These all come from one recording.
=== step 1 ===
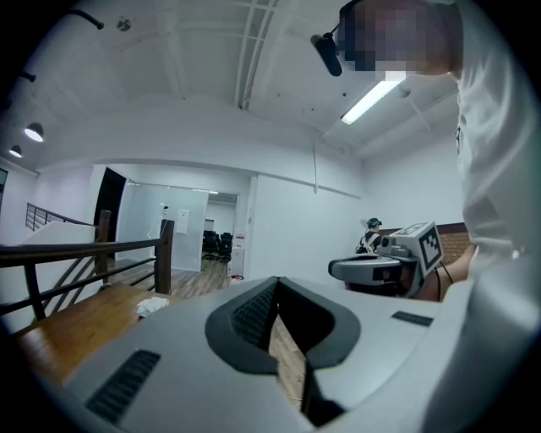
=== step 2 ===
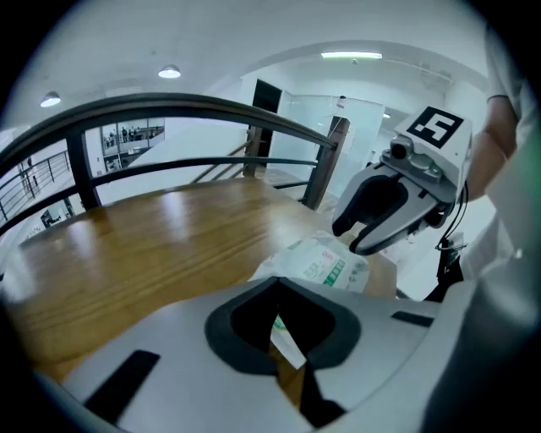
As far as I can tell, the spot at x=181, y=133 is 4 feet from the camera.
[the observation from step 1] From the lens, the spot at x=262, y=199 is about 6 feet away.
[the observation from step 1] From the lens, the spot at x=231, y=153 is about 6 feet away.
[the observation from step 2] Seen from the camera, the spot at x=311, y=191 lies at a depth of 4 feet.
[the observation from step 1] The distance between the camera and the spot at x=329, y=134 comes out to 7 feet.
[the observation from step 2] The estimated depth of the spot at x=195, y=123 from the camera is 4 feet.
